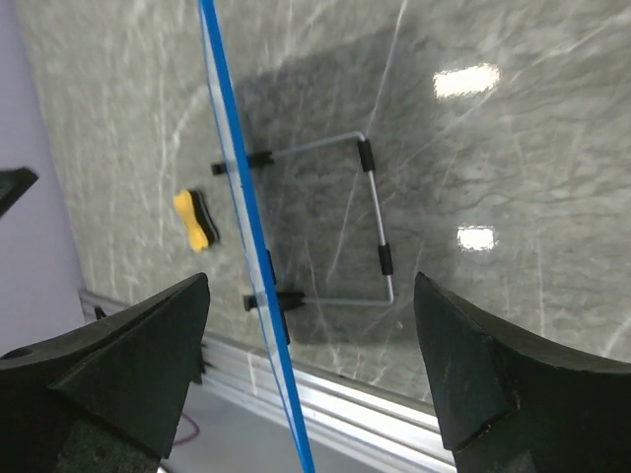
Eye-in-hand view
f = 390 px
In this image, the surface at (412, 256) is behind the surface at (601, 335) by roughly 68 mm.
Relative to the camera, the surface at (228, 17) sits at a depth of 382 mm.
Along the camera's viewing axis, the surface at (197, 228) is 463 mm out.
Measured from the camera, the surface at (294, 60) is 348 mm away.
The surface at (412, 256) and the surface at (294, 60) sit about 204 mm from each other.
